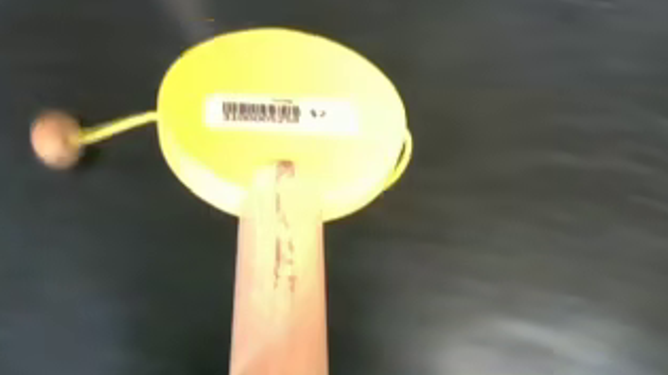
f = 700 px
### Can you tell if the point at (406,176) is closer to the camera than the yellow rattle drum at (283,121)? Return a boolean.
False

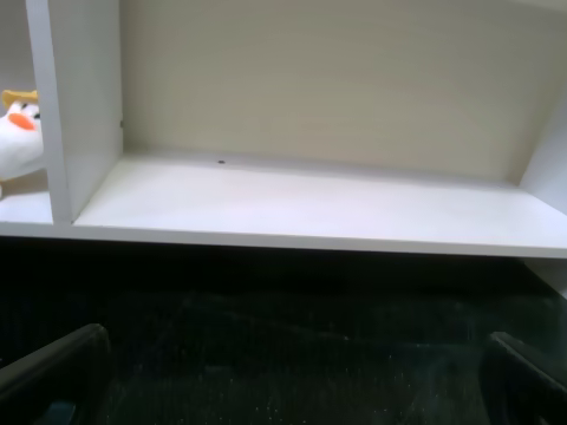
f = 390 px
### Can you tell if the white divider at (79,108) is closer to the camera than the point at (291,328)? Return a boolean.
True

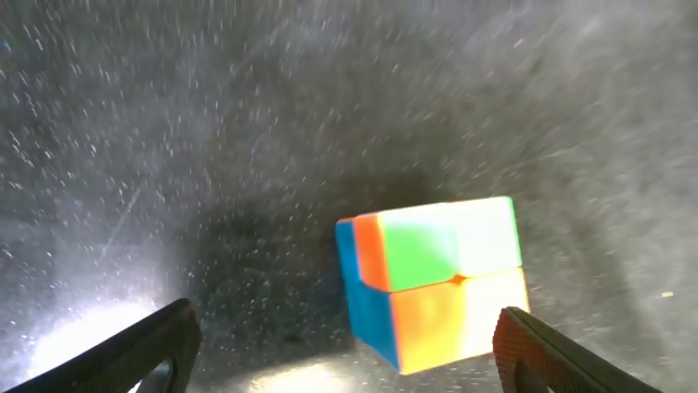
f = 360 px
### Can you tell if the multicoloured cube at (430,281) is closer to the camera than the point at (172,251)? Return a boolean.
True

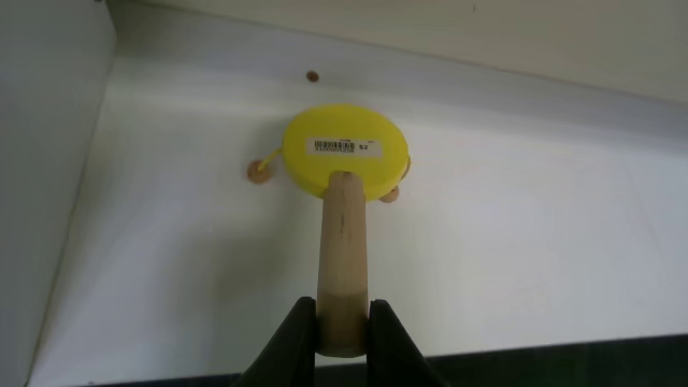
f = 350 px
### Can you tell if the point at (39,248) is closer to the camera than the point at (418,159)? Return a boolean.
True

